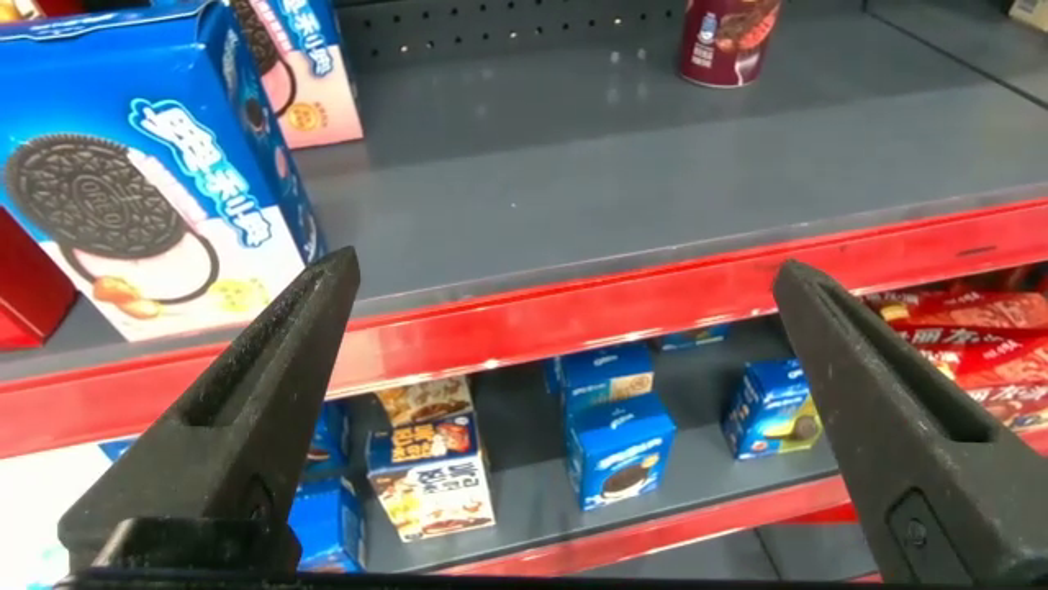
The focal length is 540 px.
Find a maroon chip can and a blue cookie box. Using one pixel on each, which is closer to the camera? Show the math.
Maroon chip can: pixel (729, 25), depth ~ 37.5 cm
Blue cookie box: pixel (598, 366), depth ~ 56.6 cm
Compare the depths: 37.5 < 56.6
Answer: maroon chip can
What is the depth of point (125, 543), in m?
0.061
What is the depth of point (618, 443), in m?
0.518
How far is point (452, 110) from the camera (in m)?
0.394
